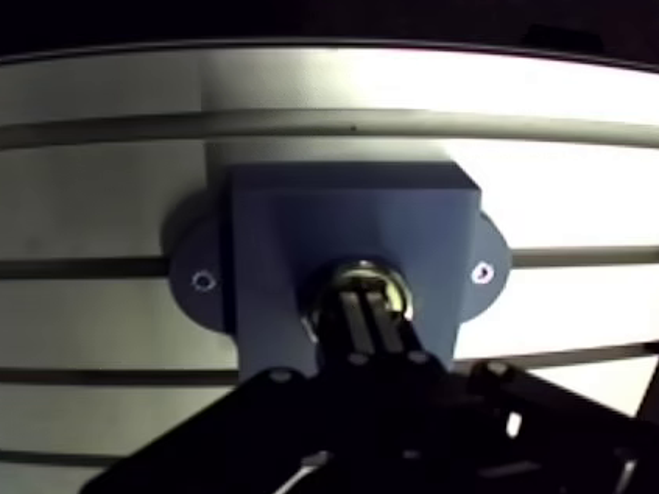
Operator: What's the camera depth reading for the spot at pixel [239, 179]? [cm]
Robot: 17.3
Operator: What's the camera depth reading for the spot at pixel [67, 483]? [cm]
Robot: 24.7
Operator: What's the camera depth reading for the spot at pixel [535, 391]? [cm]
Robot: 12.6
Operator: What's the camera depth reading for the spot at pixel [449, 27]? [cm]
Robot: 17.8
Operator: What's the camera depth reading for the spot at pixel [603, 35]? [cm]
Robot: 18.5
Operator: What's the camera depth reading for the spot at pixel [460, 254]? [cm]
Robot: 18.5
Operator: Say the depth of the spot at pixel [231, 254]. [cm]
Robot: 17.7
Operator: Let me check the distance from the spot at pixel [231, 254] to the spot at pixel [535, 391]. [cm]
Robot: 9.6
